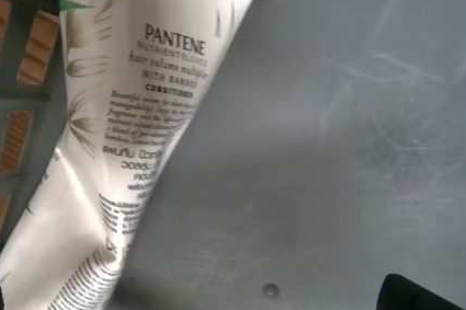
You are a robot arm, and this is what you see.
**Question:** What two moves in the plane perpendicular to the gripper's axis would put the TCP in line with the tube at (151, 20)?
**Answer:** 0.007 m to the left, then 0.066 m up

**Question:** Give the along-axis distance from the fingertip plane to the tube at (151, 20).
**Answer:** 0.031 m

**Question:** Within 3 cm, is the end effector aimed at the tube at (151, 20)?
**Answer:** no

